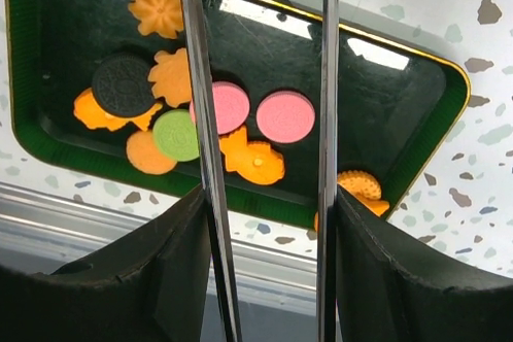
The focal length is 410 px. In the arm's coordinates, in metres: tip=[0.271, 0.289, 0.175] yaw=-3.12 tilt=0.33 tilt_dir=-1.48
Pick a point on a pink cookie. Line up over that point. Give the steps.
Pink cookie: at (284, 114)
Spot straight below the gripper: (277, 49)
Error right in the image ≈ 0.005 m
Error up in the image ≈ -0.049 m
Image right, in the arm's axes = (cos(yaw), sin(yaw)) = (cos(-3.12), sin(-3.12)) = (-1.000, -0.022)
Image up, in the arm's axes = (-sin(yaw), cos(yaw)) = (0.022, -1.000)
Move = error right × image right + error up × image up = 0.005 × (-1.000, -0.022) + (-0.049) × (0.022, -1.000) = (-0.006, 0.049) m
Goal = tip + move = (0.271, 0.289) + (-0.006, 0.049) = (0.265, 0.338) m
Length of the move = √((-0.006)² + 0.049²) = 0.049 m
Already lined up (within 0.02 m)? 0.049 ≥ 0.02, so no
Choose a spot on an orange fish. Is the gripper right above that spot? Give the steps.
Orange fish: at (255, 161)
Spot straight below the gripper: (277, 49)
Error right in the image ≈ -0.017 m
Error up in the image ≈ -0.089 m
Image right, in the arm's axes = (cos(yaw), sin(yaw)) = (cos(-3.12), sin(-3.12)) = (-1.000, -0.022)
Image up, in the arm's axes = (-sin(yaw), cos(yaw)) = (0.022, -1.000)
Move = error right × image right + error up × image up = -0.017 × (-1.000, -0.022) + (-0.089) × (0.022, -1.000) = (0.015, 0.089) m
Goal = tip + move = (0.271, 0.289) + (0.015, 0.089) = (0.286, 0.378) m
Length of the move = √(0.015² + 0.089²) = 0.090 m
Lined up (within 0.02 m)? 0.090 ≥ 0.02, so no
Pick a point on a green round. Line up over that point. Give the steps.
Green round: at (175, 133)
Spot straight below the gripper: (277, 49)
Error right in the image ≈ -0.078 m
Error up in the image ≈ -0.064 m
Image right, in the arm's axes = (cos(yaw), sin(yaw)) = (cos(-3.12), sin(-3.12)) = (-1.000, -0.022)
Image up, in the arm's axes = (-sin(yaw), cos(yaw)) = (0.022, -1.000)
Move = error right × image right + error up × image up = -0.078 × (-1.000, -0.022) + (-0.064) × (0.022, -1.000) = (0.077, 0.066) m
Goal = tip + move = (0.271, 0.289) + (0.077, 0.066) = (0.348, 0.355) m
Length of the move = √(0.077² + 0.066²) = 0.101 m
Already lined up (within 0.02 m)? 0.101 ≥ 0.02, so no
